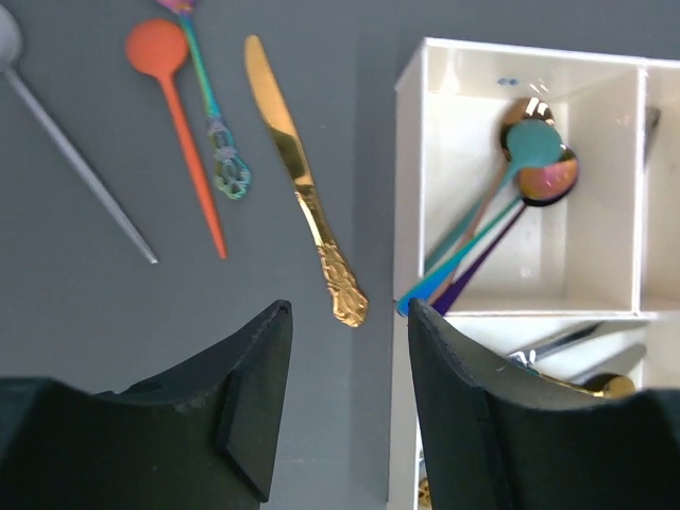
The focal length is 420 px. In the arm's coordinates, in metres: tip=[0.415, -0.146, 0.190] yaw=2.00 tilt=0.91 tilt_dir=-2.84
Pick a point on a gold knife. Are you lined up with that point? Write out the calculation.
Gold knife: at (303, 181)
Spot straight below the gripper: (314, 287)
Offset right in the picture ≈ -0.009 m
Offset up in the picture ≈ 0.080 m
Picture right, in the arm's axes = (cos(yaw), sin(yaw)) = (cos(2.00), sin(2.00)) = (-0.416, 0.909)
Picture up, in the arm's axes = (-sin(yaw), cos(yaw)) = (-0.909, -0.416)
Move = offset right × picture right + offset up × picture up = -0.009 × (-0.416, 0.909) + 0.080 × (-0.909, -0.416) = (-0.069, -0.041) m
New position = tip + move = (0.415, -0.146) + (-0.069, -0.041) = (0.346, -0.187) m
Length of the move = √((-0.069)² + (-0.041)²) = 0.080 m
Lined up (within 0.02 m)? 0.080 ≥ 0.02, so no
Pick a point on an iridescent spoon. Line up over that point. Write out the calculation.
Iridescent spoon: at (213, 128)
Spot straight below the gripper: (314, 287)
Offset right in the picture ≈ -0.075 m
Offset up in the picture ≈ 0.117 m
Picture right, in the arm's axes = (cos(yaw), sin(yaw)) = (cos(2.00), sin(2.00)) = (-0.416, 0.909)
Picture up, in the arm's axes = (-sin(yaw), cos(yaw)) = (-0.909, -0.416)
Move = offset right × picture right + offset up × picture up = -0.075 × (-0.416, 0.909) + 0.117 × (-0.909, -0.416) = (-0.075, -0.117) m
New position = tip + move = (0.415, -0.146) + (-0.075, -0.117) = (0.340, -0.263) m
Length of the move = √((-0.075)² + (-0.117)²) = 0.139 m
Lined up before moving (within 0.02 m)? 0.139 ≥ 0.02, so no
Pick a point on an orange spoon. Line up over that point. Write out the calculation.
Orange spoon: at (175, 96)
Spot straight below the gripper: (314, 287)
Offset right in the picture ≈ -0.100 m
Offset up in the picture ≈ 0.137 m
Picture right, in the arm's axes = (cos(yaw), sin(yaw)) = (cos(2.00), sin(2.00)) = (-0.416, 0.909)
Picture up, in the arm's axes = (-sin(yaw), cos(yaw)) = (-0.909, -0.416)
Move = offset right × picture right + offset up × picture up = -0.100 × (-0.416, 0.909) + 0.137 × (-0.909, -0.416) = (-0.083, -0.148) m
New position = tip + move = (0.415, -0.146) + (-0.083, -0.148) = (0.332, -0.294) m
Length of the move = √((-0.083)² + (-0.148)²) = 0.170 m
Lined up before moving (within 0.02 m)? 0.170 ≥ 0.02, so no
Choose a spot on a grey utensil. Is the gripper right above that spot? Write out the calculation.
Grey utensil: at (74, 160)
Spot straight below the gripper: (314, 287)
Offset right in the picture ≈ -0.170 m
Offset up in the picture ≈ 0.090 m
Picture right, in the arm's axes = (cos(yaw), sin(yaw)) = (cos(2.00), sin(2.00)) = (-0.416, 0.909)
Picture up, in the arm's axes = (-sin(yaw), cos(yaw)) = (-0.909, -0.416)
Move = offset right × picture right + offset up × picture up = -0.170 × (-0.416, 0.909) + 0.090 × (-0.909, -0.416) = (-0.011, -0.192) m
New position = tip + move = (0.415, -0.146) + (-0.011, -0.192) = (0.404, -0.338) m
Length of the move = √((-0.011)² + (-0.192)²) = 0.192 m
Lined up (within 0.02 m)? 0.192 ≥ 0.02, so no
